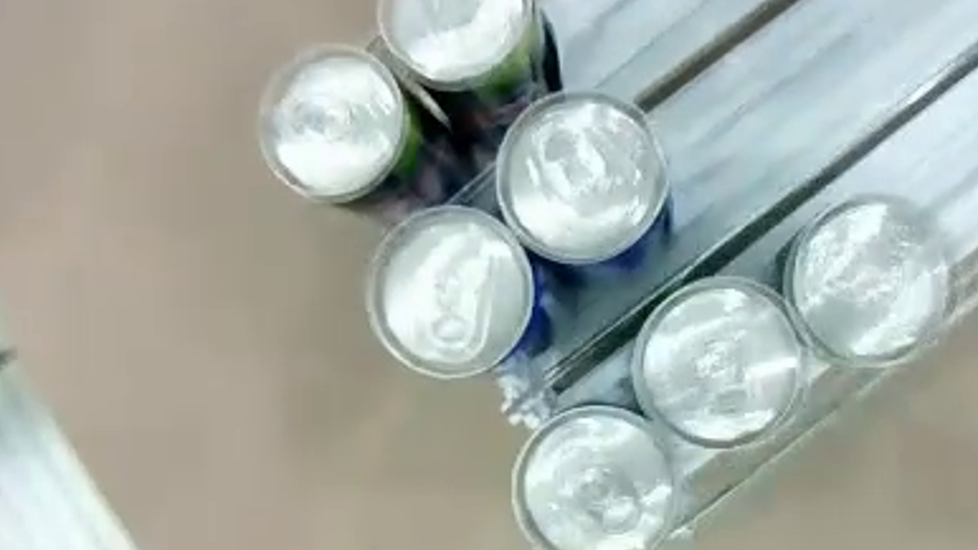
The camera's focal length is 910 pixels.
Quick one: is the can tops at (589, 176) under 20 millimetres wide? no
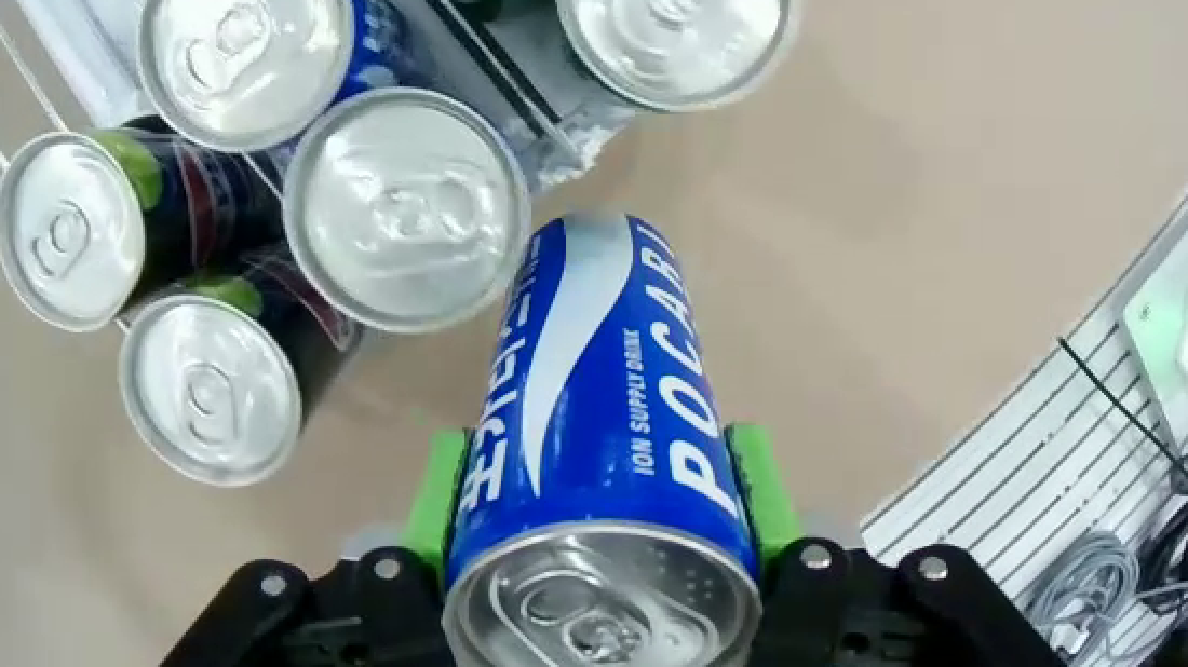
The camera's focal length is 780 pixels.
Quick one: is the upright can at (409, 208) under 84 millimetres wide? yes
